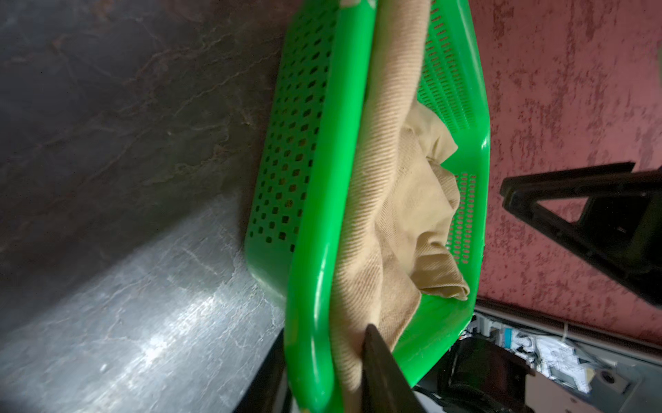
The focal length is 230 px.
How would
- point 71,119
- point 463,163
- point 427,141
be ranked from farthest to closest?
point 463,163
point 427,141
point 71,119

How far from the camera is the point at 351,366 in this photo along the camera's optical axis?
0.078 metres

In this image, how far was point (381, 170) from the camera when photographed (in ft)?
0.270

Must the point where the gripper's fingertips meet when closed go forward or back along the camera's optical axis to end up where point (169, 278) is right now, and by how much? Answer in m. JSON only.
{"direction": "forward", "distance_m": 0.030}

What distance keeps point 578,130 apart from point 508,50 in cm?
15.7

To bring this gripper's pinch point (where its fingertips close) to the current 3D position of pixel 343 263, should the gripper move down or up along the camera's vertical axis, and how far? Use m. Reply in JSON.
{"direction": "up", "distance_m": 0.031}

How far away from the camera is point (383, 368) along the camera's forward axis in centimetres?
6.8

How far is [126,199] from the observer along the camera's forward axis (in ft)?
0.360

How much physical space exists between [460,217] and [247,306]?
0.332 metres

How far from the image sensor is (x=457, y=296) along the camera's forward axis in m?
0.308

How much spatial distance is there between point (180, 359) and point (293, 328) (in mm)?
107

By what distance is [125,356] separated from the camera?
0.369 feet

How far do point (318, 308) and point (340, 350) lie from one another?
0.065 ft

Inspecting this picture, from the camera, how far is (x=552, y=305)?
529mm

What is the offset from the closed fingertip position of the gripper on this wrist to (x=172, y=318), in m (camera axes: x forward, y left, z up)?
(0.032, 0.086, -0.008)

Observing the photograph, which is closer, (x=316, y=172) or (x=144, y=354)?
(x=316, y=172)

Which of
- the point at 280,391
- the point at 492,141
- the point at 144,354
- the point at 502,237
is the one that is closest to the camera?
the point at 280,391

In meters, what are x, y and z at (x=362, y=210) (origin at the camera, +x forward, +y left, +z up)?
(0.081, -0.012, -0.002)

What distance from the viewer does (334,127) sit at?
0.074 metres

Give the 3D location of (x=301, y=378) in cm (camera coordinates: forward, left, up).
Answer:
(6.8, 0.8, -4.8)

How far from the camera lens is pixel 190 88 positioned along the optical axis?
127 mm

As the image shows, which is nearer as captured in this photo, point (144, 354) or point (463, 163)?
point (144, 354)

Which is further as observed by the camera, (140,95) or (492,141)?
(492,141)

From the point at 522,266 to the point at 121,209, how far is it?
685 millimetres

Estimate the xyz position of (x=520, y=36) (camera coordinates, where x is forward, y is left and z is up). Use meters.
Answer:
(0.334, -0.277, 0.228)

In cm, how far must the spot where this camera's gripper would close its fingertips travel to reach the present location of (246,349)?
10.0

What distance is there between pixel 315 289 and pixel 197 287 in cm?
10.1
